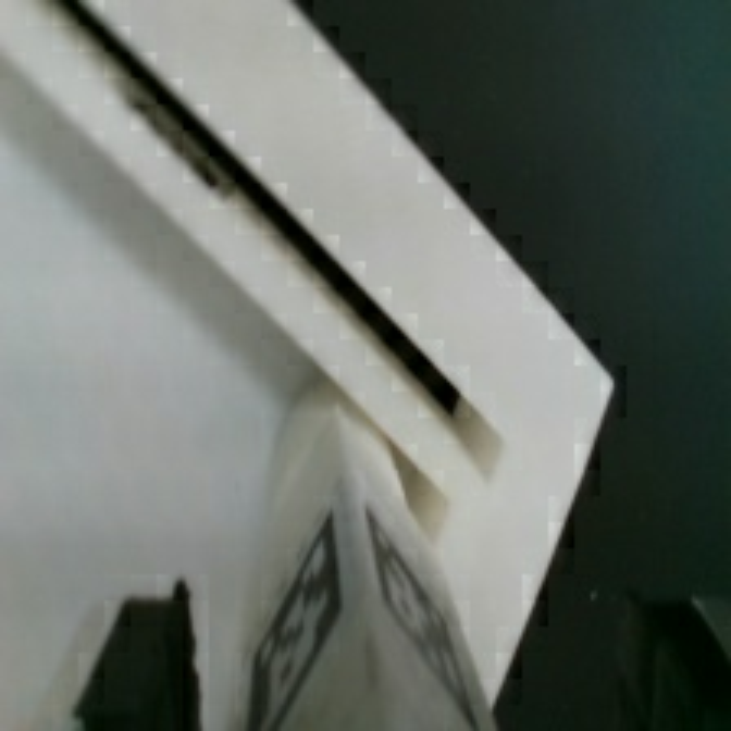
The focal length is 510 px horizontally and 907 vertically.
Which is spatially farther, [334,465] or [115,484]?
[115,484]

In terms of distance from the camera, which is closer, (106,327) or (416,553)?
(416,553)

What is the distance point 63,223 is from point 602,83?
0.141m

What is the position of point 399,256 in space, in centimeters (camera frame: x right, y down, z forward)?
(0.6, -1.3, 11.1)

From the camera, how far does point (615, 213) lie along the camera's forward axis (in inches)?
5.81

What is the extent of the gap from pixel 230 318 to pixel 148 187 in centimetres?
3.4

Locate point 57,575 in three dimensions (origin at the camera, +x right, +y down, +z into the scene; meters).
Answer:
(-0.082, 0.032, 0.135)

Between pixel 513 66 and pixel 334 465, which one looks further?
pixel 513 66

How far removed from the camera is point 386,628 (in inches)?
2.71

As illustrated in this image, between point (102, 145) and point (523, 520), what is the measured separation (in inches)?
4.01

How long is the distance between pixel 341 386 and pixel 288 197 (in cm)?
2.5

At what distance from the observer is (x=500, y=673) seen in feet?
0.418

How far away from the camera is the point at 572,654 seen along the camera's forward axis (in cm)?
16.5

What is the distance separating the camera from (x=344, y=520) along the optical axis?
0.275 ft

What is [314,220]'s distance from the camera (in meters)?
0.107

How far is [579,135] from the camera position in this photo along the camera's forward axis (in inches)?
5.64

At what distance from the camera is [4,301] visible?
0.410ft

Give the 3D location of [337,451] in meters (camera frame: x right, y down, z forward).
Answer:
(-0.007, 0.010, 0.101)

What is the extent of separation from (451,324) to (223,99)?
0.179 feet

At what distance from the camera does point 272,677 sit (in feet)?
0.262

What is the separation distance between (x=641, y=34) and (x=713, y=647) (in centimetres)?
10.4
